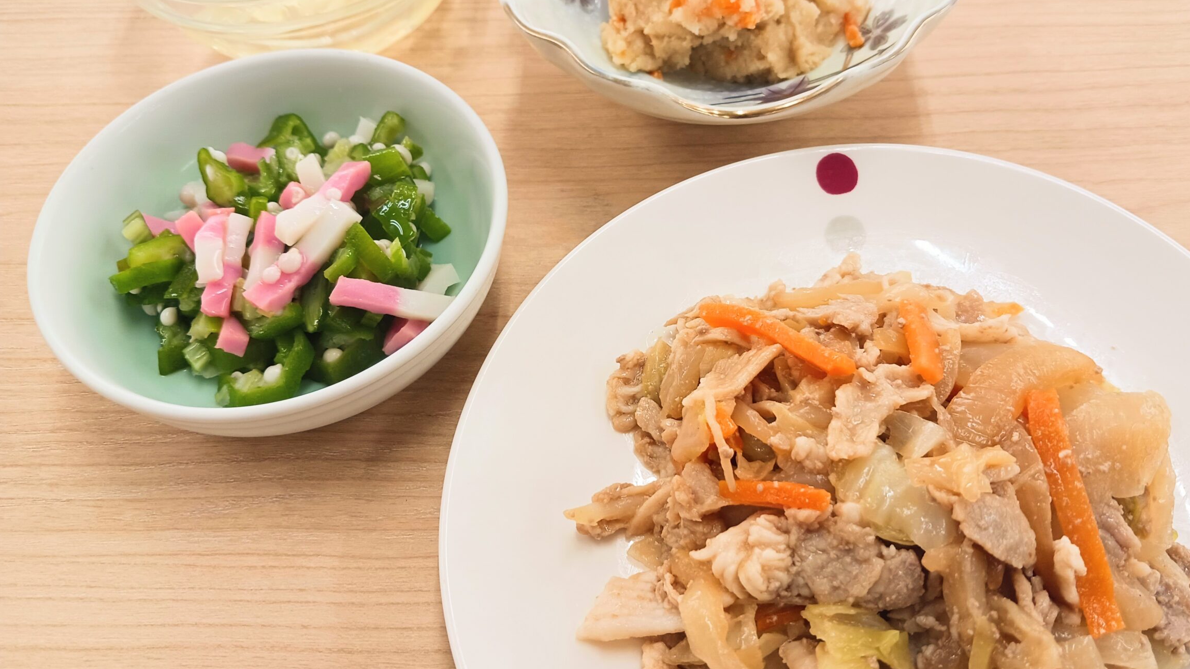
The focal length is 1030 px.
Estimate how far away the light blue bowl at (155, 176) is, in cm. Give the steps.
Opposite edges: (32, 243), (502, 243)
True span ≈ 13.4 cm
Span in pixels = 502 − 32 = 470 px
Distance from the camera = focal length × true span / span in pixels = 1030 × 13.4 / 470 = 29.4 cm
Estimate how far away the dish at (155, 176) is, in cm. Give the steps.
Opposite edges: (31, 239), (504, 236)
True span ≈ 13.5 cm
Span in pixels = √((504 − 31)² + (239 − 236)²) = 473 px
Distance from the camera = focal length × true span / span in pixels = 1030 × 13.5 / 473 = 29.4 cm
